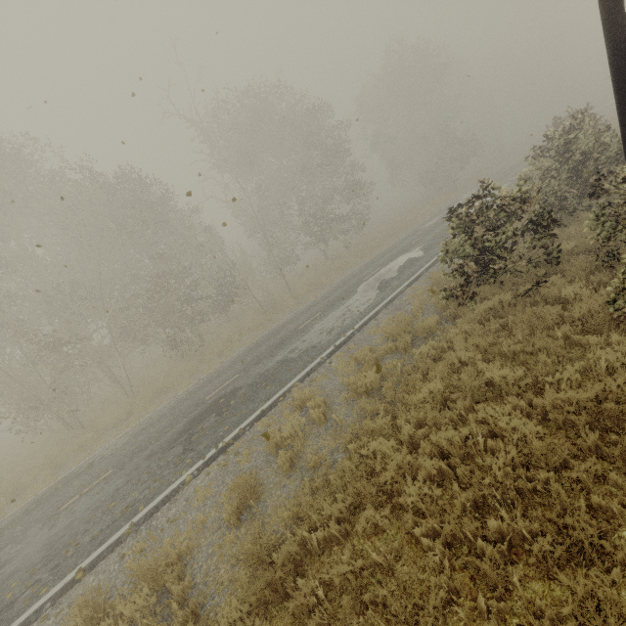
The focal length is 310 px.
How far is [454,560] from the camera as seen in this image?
12.5 feet

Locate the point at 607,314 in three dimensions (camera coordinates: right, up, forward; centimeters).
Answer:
(545, -3, 579)

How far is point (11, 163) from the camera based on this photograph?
1744 centimetres

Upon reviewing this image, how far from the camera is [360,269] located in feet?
66.7

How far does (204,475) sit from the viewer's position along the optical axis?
7.74m

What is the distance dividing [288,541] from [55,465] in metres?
14.3

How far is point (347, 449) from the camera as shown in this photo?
6355 millimetres

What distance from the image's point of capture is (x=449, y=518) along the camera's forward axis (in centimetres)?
411

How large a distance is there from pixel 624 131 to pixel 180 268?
2052 cm

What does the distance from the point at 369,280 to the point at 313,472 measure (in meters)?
11.8

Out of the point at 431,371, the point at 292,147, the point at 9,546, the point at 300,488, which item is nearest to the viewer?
the point at 300,488

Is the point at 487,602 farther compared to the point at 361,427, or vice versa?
the point at 361,427

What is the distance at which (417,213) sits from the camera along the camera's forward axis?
106ft

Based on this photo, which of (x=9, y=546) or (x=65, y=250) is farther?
(x=65, y=250)

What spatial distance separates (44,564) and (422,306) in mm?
11928

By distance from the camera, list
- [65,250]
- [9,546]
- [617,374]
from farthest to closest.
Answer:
[65,250], [9,546], [617,374]

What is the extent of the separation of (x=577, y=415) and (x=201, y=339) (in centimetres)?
2290

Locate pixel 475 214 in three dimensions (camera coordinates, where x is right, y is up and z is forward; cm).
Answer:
(421, 254, 809)

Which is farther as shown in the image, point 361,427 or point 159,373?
point 159,373

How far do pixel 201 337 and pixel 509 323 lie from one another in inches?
833

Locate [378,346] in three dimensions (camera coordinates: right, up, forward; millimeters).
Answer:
(1995, -1035, 9602)

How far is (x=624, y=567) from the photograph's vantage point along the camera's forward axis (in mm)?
2914
